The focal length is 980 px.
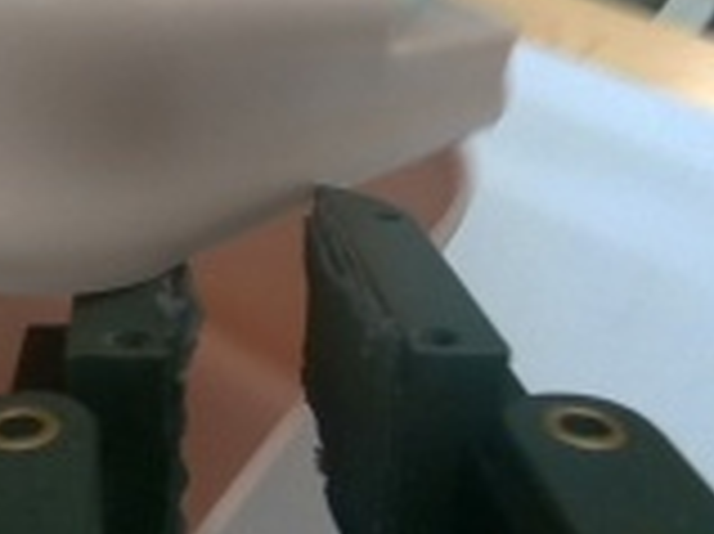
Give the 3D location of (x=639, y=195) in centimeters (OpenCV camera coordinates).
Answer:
(10.0, -2.7, 38.2)

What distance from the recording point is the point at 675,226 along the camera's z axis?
374 millimetres

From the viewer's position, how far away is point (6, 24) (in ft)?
0.240

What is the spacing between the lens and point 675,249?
0.366m

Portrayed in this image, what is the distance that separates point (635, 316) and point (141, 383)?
28.7 cm

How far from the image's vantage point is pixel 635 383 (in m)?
0.327

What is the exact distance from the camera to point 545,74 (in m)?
0.424

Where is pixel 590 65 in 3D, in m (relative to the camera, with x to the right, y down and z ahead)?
(0.101, -0.091, 0.461)

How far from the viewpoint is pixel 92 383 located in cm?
7.6

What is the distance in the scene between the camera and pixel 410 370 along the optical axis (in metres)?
0.076

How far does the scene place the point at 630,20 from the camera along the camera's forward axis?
0.489 m

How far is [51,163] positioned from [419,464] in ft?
0.127

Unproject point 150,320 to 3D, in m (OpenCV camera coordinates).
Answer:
(-0.018, 0.005, 0.083)

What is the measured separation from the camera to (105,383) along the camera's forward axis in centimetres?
7.6
